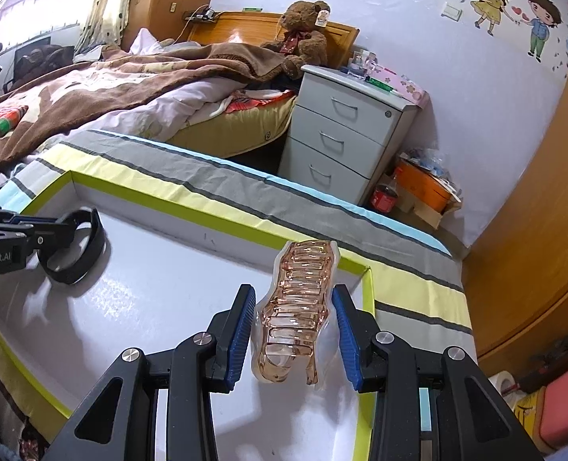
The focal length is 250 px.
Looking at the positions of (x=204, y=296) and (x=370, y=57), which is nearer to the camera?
(x=204, y=296)

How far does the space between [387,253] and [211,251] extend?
16.5 cm

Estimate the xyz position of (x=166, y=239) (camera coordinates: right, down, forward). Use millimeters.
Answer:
(-91, 7, 175)

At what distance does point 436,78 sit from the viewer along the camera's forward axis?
32.53 inches

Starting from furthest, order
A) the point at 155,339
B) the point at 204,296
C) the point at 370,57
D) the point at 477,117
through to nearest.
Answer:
the point at 370,57, the point at 477,117, the point at 204,296, the point at 155,339

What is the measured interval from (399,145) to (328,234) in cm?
98.4

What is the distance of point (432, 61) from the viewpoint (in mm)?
794

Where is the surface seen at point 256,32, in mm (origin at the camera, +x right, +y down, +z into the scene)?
(-186, -1285, 1200)

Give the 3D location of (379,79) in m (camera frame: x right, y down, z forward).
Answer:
(0.412, -0.664, 0.867)

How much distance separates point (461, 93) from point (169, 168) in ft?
4.064

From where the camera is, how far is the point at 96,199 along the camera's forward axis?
0.172 metres

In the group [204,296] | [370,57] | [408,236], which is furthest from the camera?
[370,57]

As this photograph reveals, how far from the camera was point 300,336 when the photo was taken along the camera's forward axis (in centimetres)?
9.9

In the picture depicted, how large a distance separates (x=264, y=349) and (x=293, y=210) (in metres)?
0.161

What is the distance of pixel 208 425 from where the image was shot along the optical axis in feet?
0.147

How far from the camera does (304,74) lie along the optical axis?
770mm

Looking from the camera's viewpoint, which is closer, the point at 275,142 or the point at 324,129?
the point at 324,129

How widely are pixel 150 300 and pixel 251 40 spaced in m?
1.713

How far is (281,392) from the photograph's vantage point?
119 mm

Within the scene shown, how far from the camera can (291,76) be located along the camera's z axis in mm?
853

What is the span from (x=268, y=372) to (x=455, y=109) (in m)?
1.274

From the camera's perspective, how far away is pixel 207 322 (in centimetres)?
14.0

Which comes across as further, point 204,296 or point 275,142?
point 275,142
